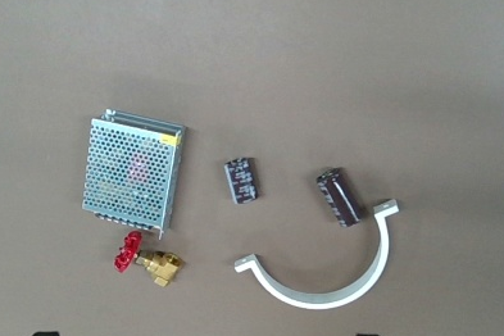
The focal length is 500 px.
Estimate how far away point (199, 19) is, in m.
0.544
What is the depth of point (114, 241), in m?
0.626
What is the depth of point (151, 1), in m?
0.547
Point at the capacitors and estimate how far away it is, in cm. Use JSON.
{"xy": [243, 181], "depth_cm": 55.7}
